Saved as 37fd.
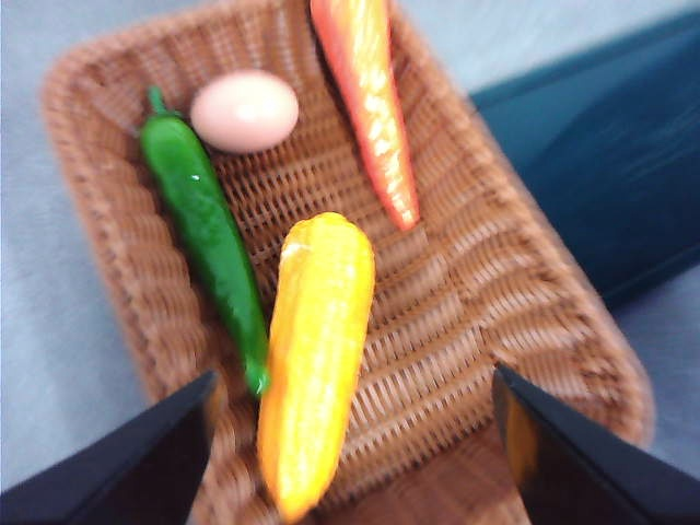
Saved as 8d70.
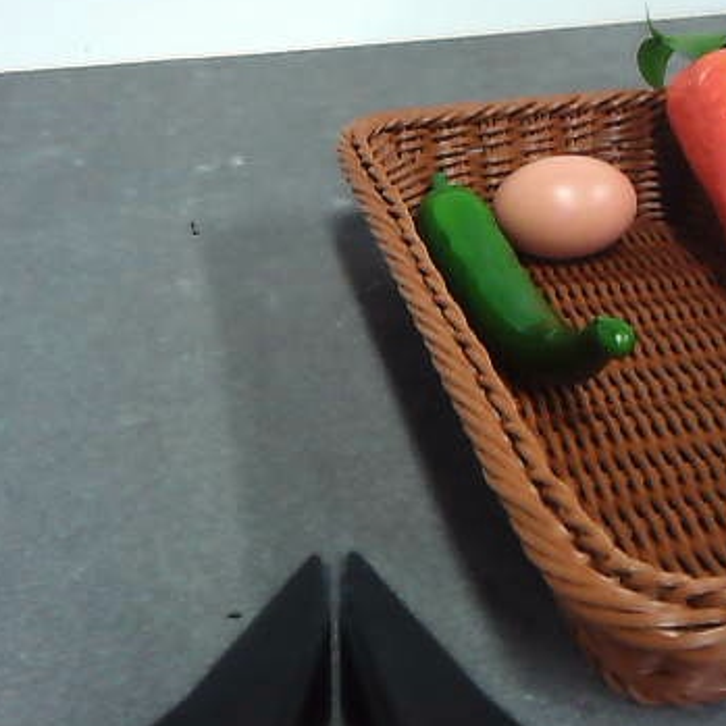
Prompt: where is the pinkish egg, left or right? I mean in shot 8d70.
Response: Right

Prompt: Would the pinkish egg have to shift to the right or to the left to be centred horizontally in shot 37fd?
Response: Right

